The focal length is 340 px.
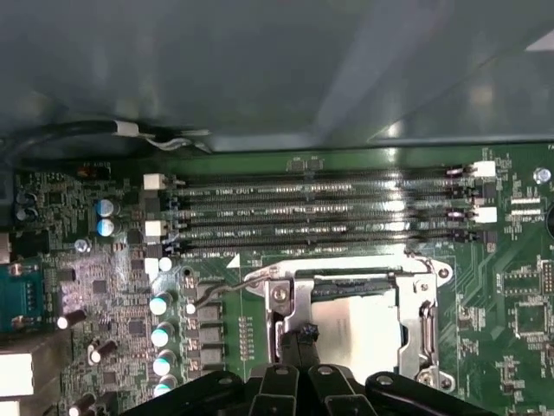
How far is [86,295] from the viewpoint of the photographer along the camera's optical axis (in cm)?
16.8

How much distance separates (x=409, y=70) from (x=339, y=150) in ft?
0.290

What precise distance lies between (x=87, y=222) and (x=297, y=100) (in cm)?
12.4

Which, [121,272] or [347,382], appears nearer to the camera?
[347,382]

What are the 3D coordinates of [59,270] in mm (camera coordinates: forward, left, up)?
(167, 106, -28)

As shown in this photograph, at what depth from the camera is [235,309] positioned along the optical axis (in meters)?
0.170

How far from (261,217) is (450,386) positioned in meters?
0.128

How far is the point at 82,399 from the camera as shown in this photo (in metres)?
0.164

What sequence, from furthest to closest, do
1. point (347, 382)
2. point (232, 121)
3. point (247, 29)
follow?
point (232, 121), point (347, 382), point (247, 29)

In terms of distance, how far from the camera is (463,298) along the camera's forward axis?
0.566 ft

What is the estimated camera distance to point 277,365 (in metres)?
0.111

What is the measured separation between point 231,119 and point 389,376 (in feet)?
0.331

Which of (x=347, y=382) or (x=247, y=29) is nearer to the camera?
(x=247, y=29)

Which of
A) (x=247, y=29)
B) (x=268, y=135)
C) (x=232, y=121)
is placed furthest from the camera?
(x=268, y=135)

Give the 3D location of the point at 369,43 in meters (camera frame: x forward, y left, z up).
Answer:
(0.068, -0.019, 0.034)

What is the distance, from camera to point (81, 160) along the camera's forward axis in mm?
164

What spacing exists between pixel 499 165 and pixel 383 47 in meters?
0.138

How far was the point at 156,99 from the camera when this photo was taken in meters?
0.101

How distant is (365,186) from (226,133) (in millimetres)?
72

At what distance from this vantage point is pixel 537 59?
0.243ft

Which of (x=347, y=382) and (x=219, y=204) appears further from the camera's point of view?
(x=219, y=204)

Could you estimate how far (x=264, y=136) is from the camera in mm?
155

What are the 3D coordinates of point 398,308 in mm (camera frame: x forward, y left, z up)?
(164, -59, -46)
